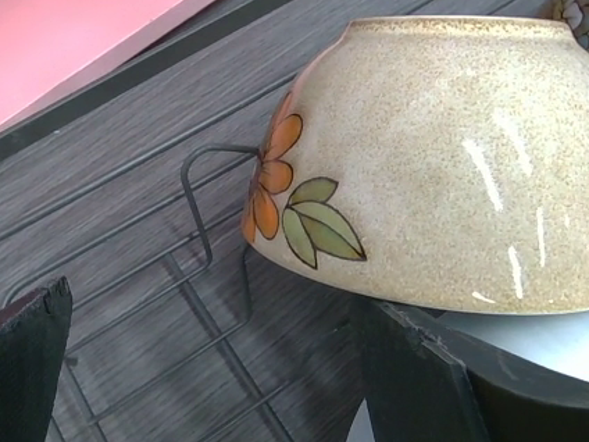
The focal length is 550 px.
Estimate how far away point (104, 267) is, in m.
0.260
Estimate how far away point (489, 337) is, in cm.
14.0
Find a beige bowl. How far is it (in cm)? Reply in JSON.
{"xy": [452, 163], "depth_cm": 12.5}
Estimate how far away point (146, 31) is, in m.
0.286
